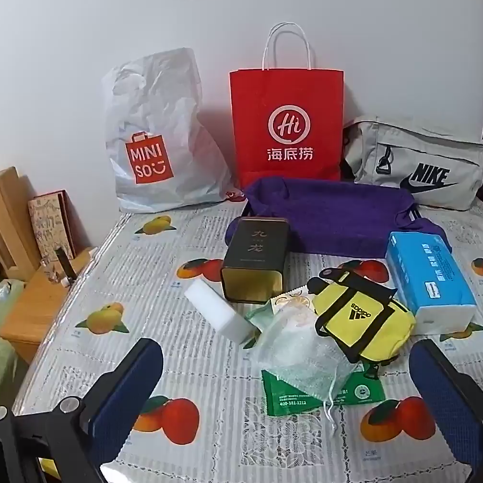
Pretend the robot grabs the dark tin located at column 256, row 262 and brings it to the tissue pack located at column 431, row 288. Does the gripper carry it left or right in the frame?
Right.

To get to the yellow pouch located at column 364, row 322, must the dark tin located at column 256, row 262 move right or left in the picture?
Right.

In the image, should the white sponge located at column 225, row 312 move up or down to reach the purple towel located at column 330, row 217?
Up.

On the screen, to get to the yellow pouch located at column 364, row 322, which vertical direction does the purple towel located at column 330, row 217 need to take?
Down.

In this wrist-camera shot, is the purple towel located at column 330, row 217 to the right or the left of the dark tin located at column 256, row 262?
Right.

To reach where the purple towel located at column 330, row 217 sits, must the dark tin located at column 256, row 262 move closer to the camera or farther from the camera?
Farther.

